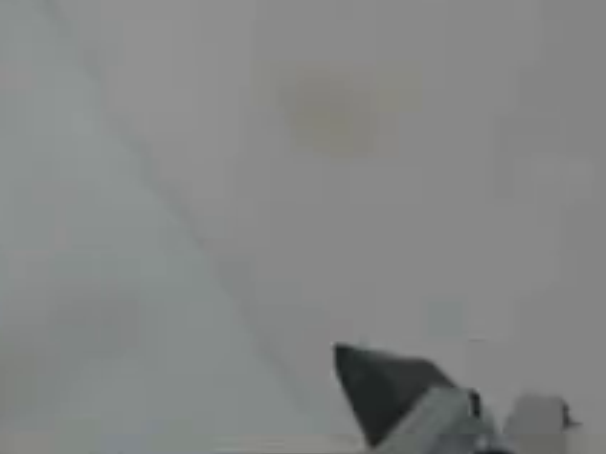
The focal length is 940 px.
Tell me how far into the scene the spot at pixel (334,124) sits, measured from the camera.
A: 118 centimetres
B: 80 centimetres
C: 55 centimetres
C
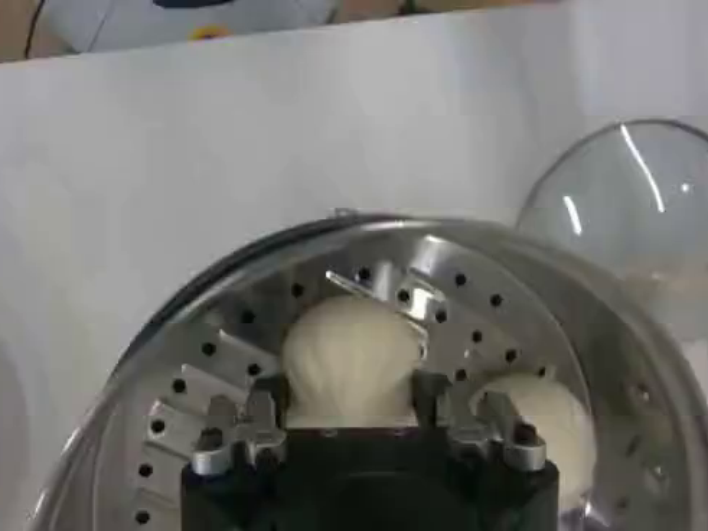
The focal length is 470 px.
Tell me how far into the scene the perforated floor near (211,383) sits, measured from the camera.
A: 11 centimetres
B: 5 centimetres
C: 23 centimetres
C
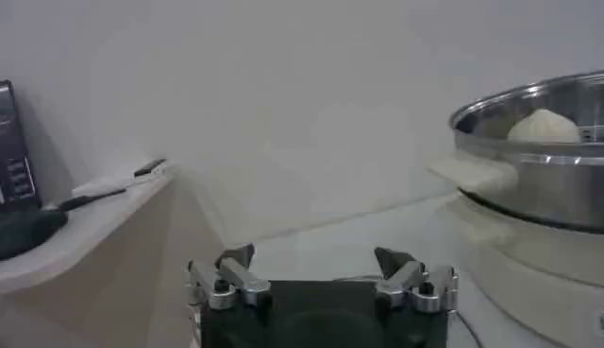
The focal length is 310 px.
Tell me how far into the scene the creamy-white round bun near (542,125) sits, measured from the camera.
A: 38 centimetres
B: 75 centimetres
C: 19 centimetres
A
